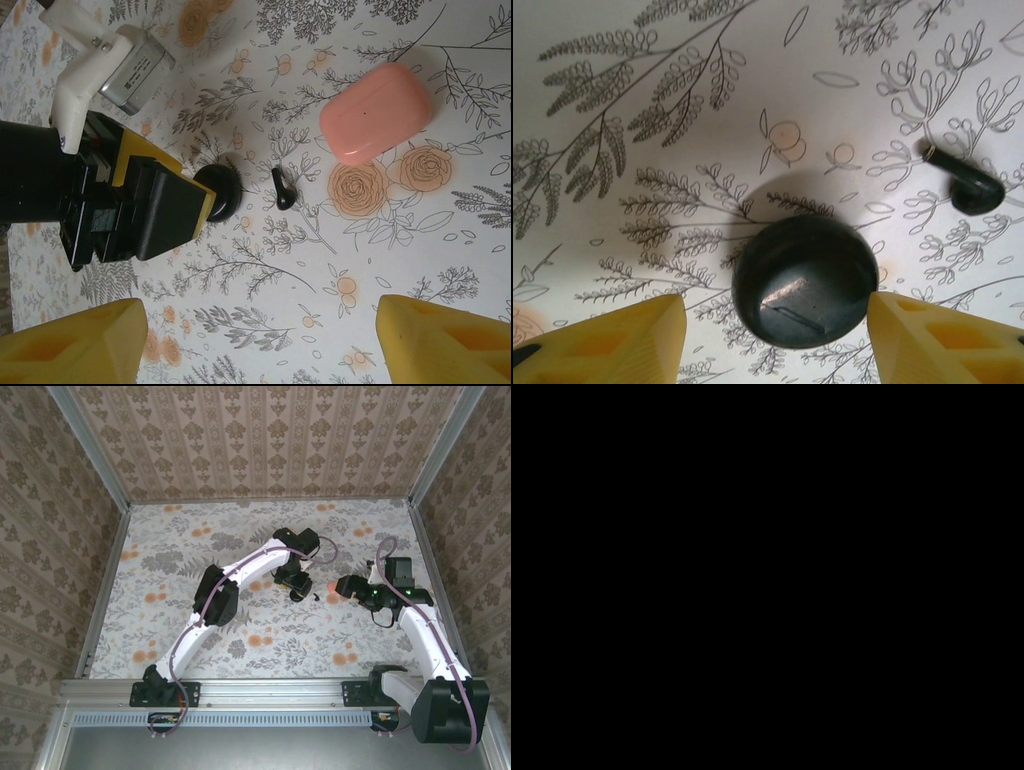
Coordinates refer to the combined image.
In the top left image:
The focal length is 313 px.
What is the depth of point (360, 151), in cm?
18.1
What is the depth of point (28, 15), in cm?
55.8
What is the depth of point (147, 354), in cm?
34.7
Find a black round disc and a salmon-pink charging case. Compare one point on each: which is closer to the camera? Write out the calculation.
Black round disc: at (220, 193), depth: about 24.7 cm
Salmon-pink charging case: at (375, 112), depth: about 17.3 cm
Depths: 17.3 < 24.7
Answer: salmon-pink charging case
